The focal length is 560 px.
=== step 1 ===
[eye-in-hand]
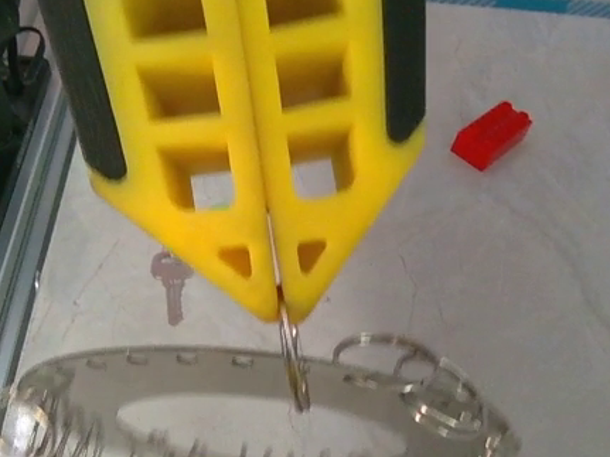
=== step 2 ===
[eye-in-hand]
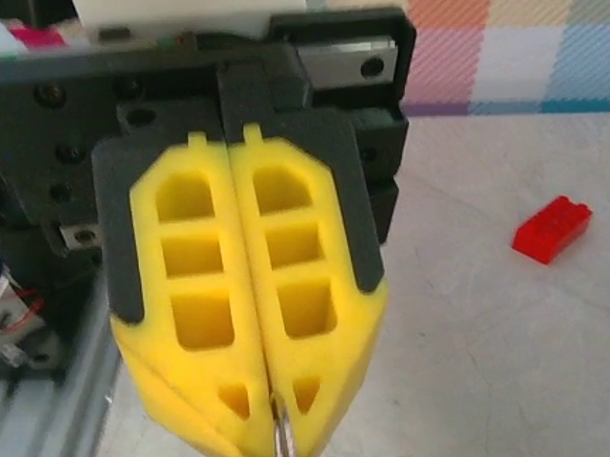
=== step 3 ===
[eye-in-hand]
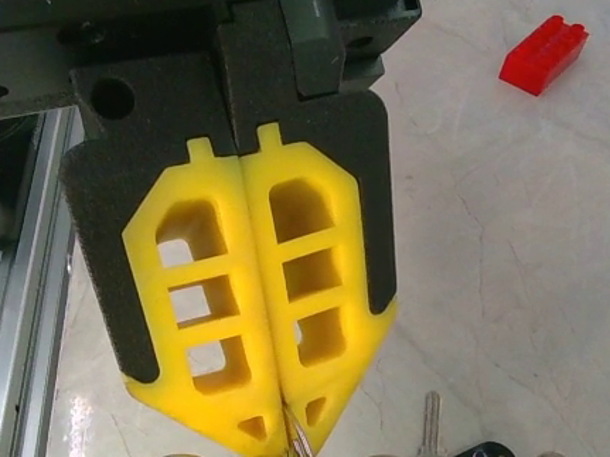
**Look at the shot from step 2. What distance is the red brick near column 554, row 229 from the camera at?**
about 42 cm

